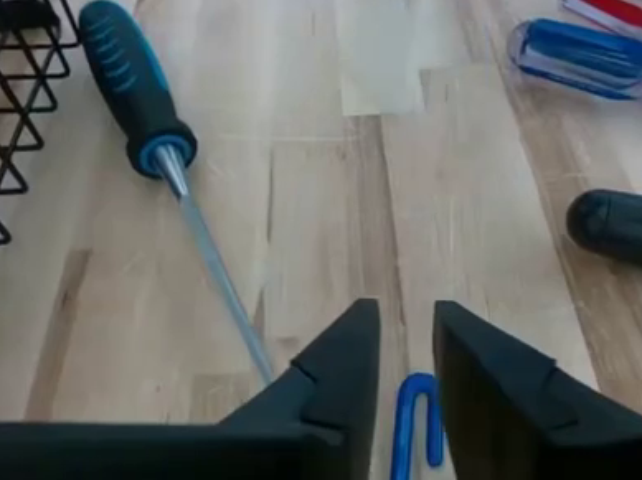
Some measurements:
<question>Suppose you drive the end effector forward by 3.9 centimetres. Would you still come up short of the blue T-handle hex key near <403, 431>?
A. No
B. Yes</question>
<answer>B</answer>
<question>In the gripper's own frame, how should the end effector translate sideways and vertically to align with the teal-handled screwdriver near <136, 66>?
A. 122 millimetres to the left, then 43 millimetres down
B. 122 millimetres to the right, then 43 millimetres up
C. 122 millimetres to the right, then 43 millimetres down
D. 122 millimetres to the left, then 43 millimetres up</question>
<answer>D</answer>
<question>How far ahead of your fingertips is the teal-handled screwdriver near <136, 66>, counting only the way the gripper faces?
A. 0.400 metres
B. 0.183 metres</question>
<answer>B</answer>
